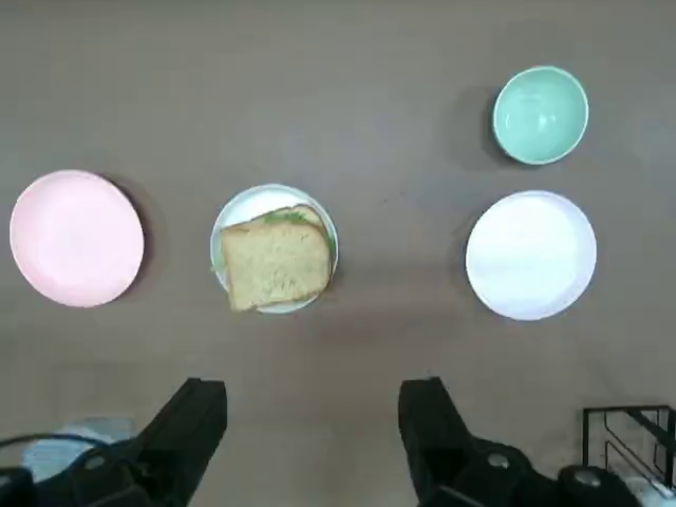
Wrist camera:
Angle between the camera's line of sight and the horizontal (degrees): 82
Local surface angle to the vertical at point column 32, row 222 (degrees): 55
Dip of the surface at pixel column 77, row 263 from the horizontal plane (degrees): 2
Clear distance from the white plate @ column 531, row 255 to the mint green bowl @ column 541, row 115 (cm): 3.8
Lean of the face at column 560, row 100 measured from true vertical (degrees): 78
